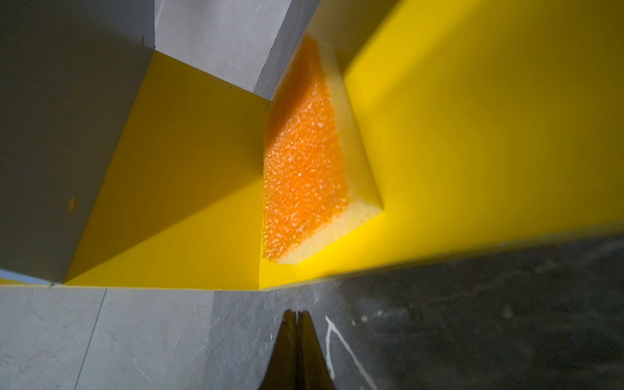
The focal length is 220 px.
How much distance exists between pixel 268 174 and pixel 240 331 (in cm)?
18.1

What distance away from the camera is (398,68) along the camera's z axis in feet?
0.295

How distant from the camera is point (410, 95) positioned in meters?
0.082

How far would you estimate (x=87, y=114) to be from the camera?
0.381 ft

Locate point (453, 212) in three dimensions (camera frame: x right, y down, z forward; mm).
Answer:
(44, 5, 62)

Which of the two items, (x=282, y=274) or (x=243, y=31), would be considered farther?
(x=243, y=31)

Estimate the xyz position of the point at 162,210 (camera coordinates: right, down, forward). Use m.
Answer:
(-0.102, 0.010, 0.164)

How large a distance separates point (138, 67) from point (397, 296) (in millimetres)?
230

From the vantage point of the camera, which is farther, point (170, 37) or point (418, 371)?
point (170, 37)

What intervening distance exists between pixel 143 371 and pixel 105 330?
0.095m

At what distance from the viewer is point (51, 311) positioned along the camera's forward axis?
0.358 metres

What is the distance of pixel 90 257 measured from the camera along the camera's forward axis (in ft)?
0.446

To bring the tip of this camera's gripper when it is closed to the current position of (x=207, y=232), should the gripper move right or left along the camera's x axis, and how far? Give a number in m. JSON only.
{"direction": "left", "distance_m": 0.072}

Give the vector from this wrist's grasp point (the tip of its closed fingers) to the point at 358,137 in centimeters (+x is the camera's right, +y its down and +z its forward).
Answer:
(2.9, -7.5, 0.6)

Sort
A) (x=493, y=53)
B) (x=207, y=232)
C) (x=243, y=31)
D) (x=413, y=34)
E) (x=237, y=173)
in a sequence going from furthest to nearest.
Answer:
(x=243, y=31) > (x=237, y=173) > (x=207, y=232) > (x=413, y=34) > (x=493, y=53)

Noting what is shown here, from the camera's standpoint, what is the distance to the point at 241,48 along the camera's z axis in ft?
1.277

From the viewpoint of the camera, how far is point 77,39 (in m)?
0.094

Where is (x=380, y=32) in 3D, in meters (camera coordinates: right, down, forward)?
(0.039, -0.073, 0.104)

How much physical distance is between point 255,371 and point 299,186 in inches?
6.59

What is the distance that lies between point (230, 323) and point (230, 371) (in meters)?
0.046

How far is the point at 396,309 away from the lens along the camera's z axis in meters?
0.084

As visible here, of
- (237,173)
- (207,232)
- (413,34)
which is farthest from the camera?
(237,173)

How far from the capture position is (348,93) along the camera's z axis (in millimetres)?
117

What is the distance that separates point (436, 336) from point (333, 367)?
3.6cm

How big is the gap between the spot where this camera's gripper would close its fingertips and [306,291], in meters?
0.048

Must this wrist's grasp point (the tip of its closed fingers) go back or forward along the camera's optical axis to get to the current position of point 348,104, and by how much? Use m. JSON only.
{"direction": "forward", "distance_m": 0.017}

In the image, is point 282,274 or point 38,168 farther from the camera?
point 282,274
